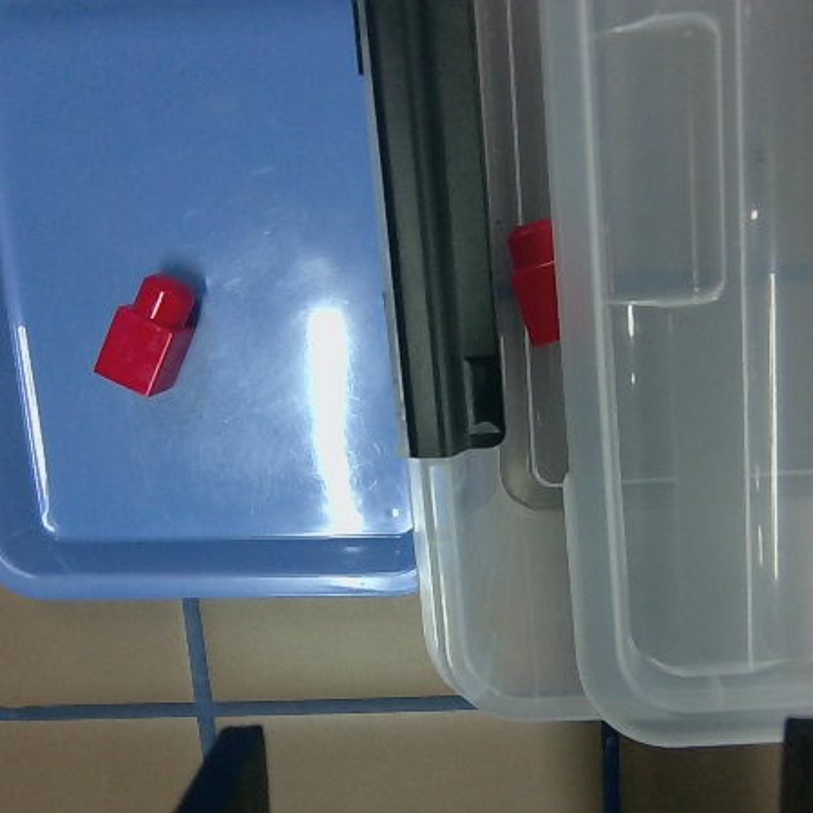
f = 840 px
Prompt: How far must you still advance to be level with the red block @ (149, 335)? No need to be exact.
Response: about 27 cm

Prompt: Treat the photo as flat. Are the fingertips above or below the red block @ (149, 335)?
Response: below

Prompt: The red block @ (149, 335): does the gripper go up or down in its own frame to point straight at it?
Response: up

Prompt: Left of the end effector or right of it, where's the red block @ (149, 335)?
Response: left

